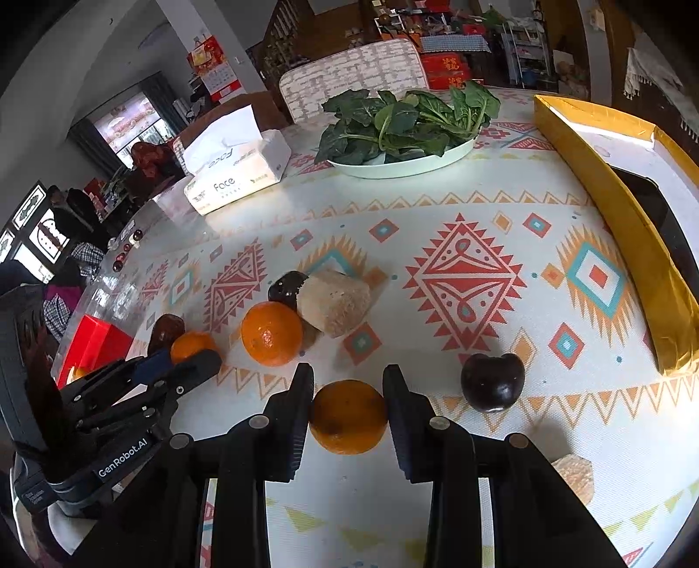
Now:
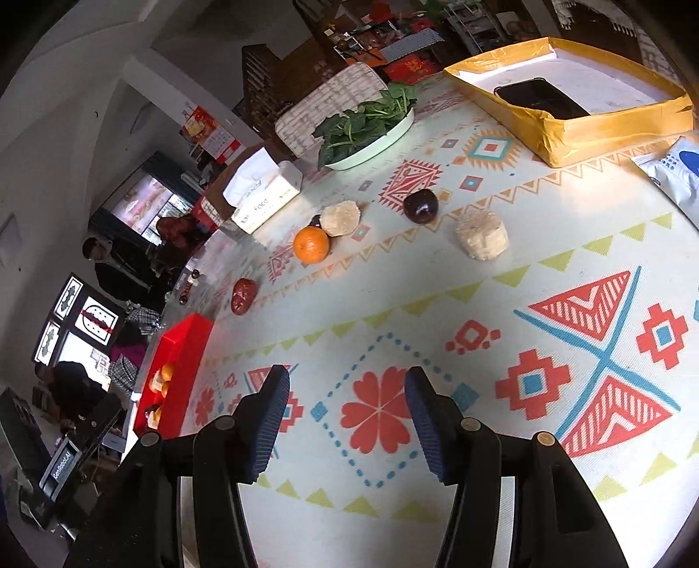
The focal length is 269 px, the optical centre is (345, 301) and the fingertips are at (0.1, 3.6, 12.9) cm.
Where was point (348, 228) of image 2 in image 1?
[343, 328]
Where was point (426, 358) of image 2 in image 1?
out of view
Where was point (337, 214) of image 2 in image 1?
[334, 307]
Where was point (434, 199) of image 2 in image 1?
[519, 379]
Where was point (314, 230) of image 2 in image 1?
[282, 313]
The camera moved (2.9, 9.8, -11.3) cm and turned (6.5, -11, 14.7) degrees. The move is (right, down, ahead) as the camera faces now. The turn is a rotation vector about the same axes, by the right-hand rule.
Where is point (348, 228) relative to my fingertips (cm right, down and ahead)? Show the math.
Same point in image 1: (343, 328)
Lens distortion: small
Without the rotation = (343, 328) rotated by (-6.5, 11, -14.7) degrees = (406, 353)
Shift in y = 353 - 228 = 125 px
Pixels from centre = 353 - 301 = 52 px
Depth = (focal length * move down - pixels from centre * move ahead) / shift = (269 * 9.8 - 52 * (-11.3)) / 125 = (2636.2 - (-587.6)) / 125 = 3223.8 / 125 = 25.8 cm
Right of the camera ≈ 0.4 cm
Down from the camera ≈ -7.2 cm
From the fingertips = (right, down, depth) - fingertips = (0.4, -7.2, 25.8) - (0.1, 3.6, 12.9) = (0.3, -10.8, 12.9) cm
Between the fingers? no
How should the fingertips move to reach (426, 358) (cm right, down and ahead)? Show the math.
Same point in image 1: out of view, so can't triangulate
Estimated depth ≈ 14.3 cm
Right of the camera ≈ 4.5 cm
Down from the camera ≈ 3.1 cm
From the fingertips = (right, down, depth) - fingertips = (4.5, 3.1, 14.3) - (0.1, 3.6, 12.9) = (4.4, -0.5, 1.4) cm
Between the fingers? maybe
